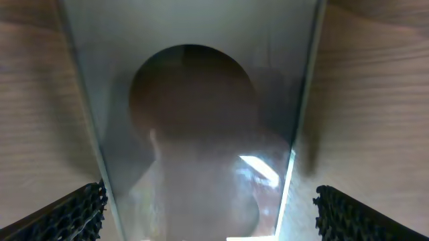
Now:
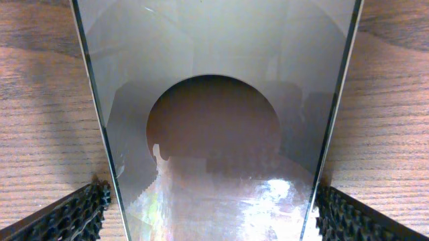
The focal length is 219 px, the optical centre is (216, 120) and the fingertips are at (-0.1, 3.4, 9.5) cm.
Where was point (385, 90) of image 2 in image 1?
[355, 63]
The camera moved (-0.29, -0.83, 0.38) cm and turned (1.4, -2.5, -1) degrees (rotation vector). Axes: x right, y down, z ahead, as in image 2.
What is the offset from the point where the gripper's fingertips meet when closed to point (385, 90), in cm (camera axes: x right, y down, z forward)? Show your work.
In image 1: (355, 63)
Lens distortion: small
Corrected for the turn = (355, 63) rotated by (-1.4, 2.5, 1) degrees = (369, 70)
Disparity in y = 70 - 90 = -20 px
Pixels from centre = 70 - 120 = -50 px
Depth = (focal length · move down - pixels from centre · move ahead) / disparity = (219 · (-0.83) - (-50) · 0.38) / (-20) = (-181.77 - (-19)) / (-20) = -162.77 / (-20) = 8.1 cm
Right of the camera = (x - centre x) · depth / focal length = (385 - 216) · 8.1 / 219 = 6.3 cm
Down from the camera = (y - centre y) · depth / focal length = (90 - 120) · 8.1 / 219 = -1.1 cm
Offset = (right, down, depth) - fingertips = (6.3, -1.1, 8.1) - (-0.1, 3.4, 9.5) = (6.4, -4.5, -1.4) cm
Between the fingers? no
